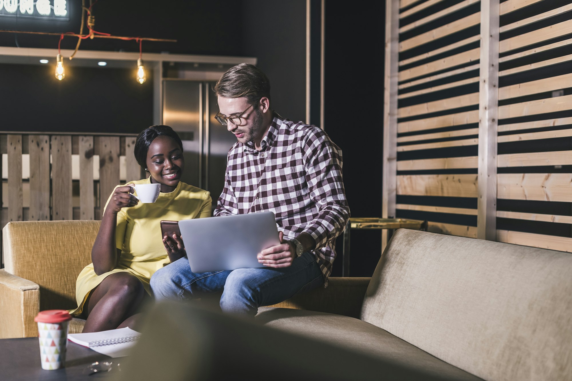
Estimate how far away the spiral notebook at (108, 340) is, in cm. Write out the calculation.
Opposite edges: (71, 341), (140, 333)
Physical size ≈ 21.3 cm
Size in the image = √((140 - 71)² + (341 - 333)²) = 69 px
Focal length ≈ 510 px
Distance = focal length · physical size / size in the image = 510 · 21.3 / 69 = 157.4 cm
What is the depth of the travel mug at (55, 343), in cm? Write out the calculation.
Opposite edges: (50, 309), (59, 368)
Physical size ≈ 15.5 cm
Size in the image = √((59 - 50)² + (368 - 309)²) = 60 px
Distance = focal length · physical size / size in the image = 510 · 15.5 / 60 = 131.8 cm
